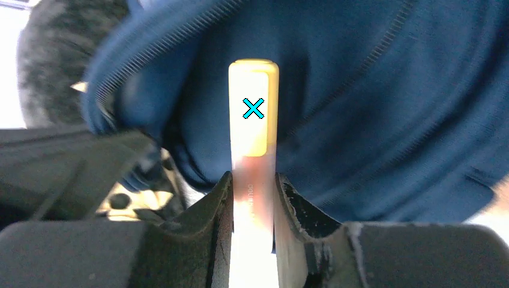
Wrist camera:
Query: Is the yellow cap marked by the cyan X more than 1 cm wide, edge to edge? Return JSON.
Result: {"answer": true}
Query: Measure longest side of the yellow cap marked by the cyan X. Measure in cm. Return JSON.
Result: {"answer_cm": 4.8}
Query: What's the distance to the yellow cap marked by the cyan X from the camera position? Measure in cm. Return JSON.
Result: {"answer_cm": 12.5}
